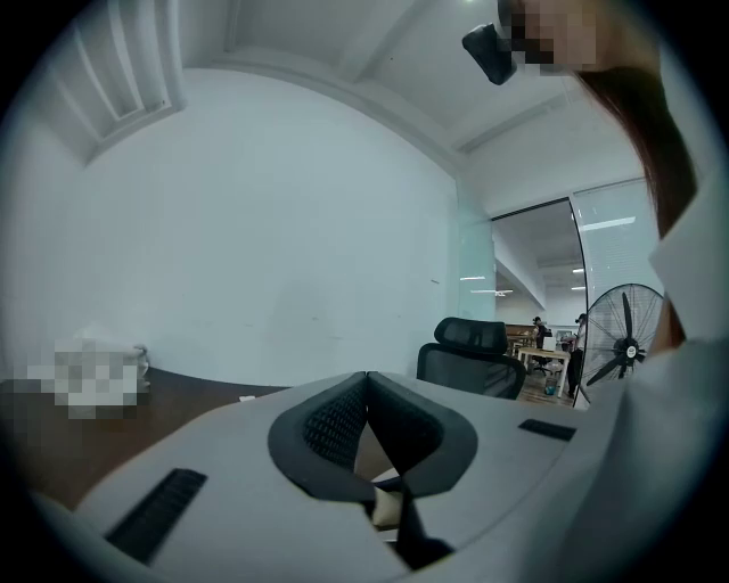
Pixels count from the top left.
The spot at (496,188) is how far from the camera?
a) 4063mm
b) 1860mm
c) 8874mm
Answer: b) 1860mm
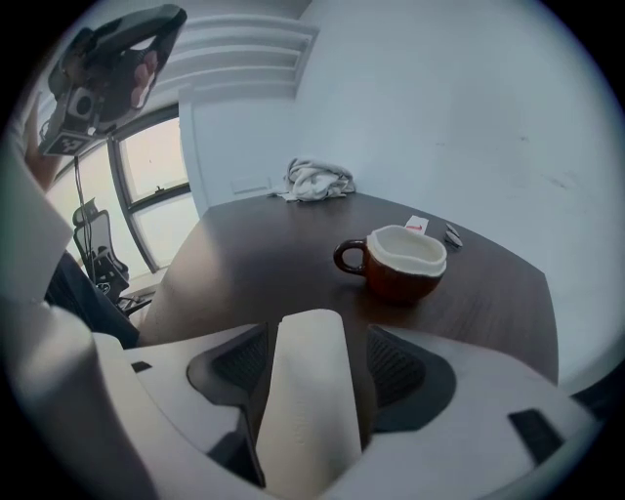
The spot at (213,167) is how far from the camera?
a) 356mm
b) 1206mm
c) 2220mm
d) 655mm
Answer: b) 1206mm
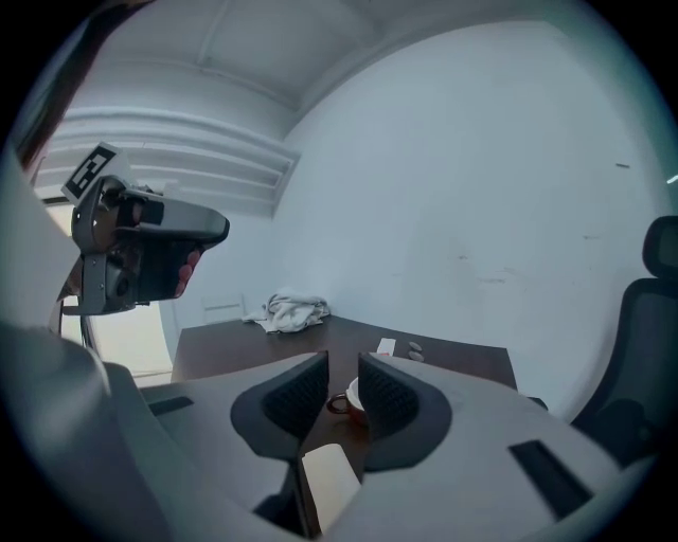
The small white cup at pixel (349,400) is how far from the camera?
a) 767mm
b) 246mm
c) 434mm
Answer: b) 246mm
